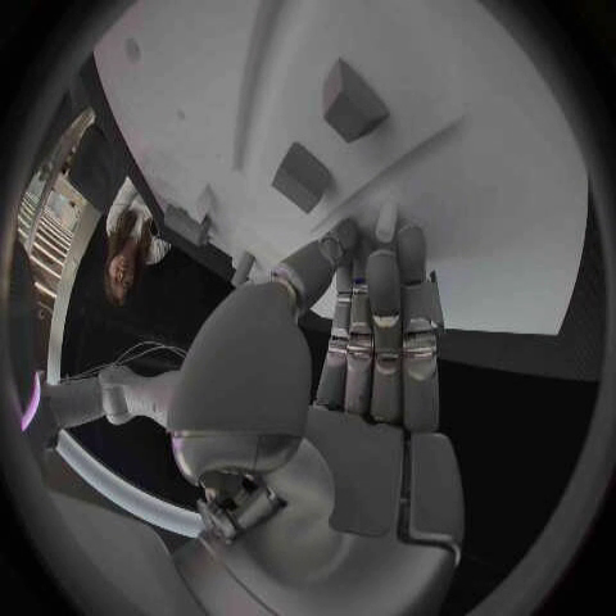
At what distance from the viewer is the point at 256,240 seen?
0.175 metres

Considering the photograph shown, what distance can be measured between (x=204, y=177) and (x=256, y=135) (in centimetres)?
7.6

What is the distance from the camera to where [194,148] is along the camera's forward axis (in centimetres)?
8.8

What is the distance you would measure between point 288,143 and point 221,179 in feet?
0.268

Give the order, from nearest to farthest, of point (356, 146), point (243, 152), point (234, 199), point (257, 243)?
point (356, 146) < point (243, 152) < point (234, 199) < point (257, 243)

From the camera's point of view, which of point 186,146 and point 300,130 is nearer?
point 300,130

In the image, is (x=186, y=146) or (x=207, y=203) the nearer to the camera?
(x=186, y=146)

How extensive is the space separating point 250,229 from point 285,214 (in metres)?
0.063

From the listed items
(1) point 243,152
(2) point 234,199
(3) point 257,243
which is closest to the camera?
(1) point 243,152

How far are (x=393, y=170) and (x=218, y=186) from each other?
0.459 feet

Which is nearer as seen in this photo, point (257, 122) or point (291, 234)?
point (257, 122)

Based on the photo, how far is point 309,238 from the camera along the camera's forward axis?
0.137 meters

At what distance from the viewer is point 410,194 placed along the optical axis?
7.0 centimetres

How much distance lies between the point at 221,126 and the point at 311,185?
62 mm

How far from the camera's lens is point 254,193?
0.119 m

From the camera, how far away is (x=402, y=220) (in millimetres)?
86

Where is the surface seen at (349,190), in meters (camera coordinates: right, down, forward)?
(0.019, -0.047, 0.078)

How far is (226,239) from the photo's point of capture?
0.231 meters

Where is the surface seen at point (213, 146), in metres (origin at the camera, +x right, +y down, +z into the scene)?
(-0.061, -0.082, 0.082)

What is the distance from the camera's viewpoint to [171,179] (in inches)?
4.53

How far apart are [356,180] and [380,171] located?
13mm

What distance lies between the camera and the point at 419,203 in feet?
0.235

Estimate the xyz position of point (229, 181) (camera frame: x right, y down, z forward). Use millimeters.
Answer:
(-66, -82, 118)
